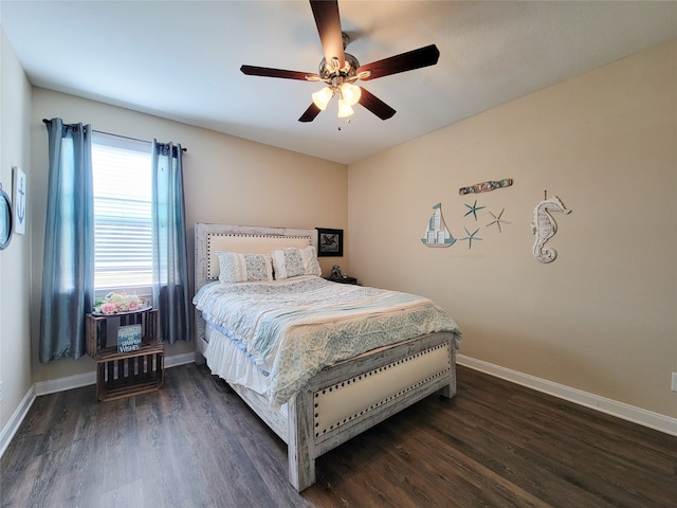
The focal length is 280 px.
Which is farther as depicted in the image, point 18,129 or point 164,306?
point 164,306

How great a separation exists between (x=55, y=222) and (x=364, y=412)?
10.0ft

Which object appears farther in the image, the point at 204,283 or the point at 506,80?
the point at 204,283

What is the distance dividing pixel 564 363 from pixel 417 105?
278cm

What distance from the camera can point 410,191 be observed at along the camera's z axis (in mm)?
3725

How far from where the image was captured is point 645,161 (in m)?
2.06

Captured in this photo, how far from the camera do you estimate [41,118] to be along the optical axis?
2.52 meters

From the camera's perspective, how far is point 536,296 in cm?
261

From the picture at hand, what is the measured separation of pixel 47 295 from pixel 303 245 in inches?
104

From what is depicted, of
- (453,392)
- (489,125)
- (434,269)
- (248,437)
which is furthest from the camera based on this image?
(434,269)

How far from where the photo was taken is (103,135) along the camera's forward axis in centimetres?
276

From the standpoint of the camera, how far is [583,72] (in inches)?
90.5

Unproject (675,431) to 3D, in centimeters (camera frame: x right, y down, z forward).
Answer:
(236, 124, 193)

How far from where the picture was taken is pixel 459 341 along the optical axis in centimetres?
241

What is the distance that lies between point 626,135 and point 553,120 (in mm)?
539

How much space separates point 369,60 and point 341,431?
8.70 feet

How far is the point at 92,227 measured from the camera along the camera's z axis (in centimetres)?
260

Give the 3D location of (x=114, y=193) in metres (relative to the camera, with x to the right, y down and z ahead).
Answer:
(-2.30, -0.63, 2.83)

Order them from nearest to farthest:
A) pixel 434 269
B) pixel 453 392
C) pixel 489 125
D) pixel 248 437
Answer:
pixel 248 437, pixel 453 392, pixel 489 125, pixel 434 269

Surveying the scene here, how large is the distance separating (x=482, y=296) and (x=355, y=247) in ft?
7.16

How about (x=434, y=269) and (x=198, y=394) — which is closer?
(x=198, y=394)

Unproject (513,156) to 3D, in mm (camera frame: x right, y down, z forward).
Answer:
(1745, -975, 2744)

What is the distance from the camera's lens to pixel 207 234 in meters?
3.24
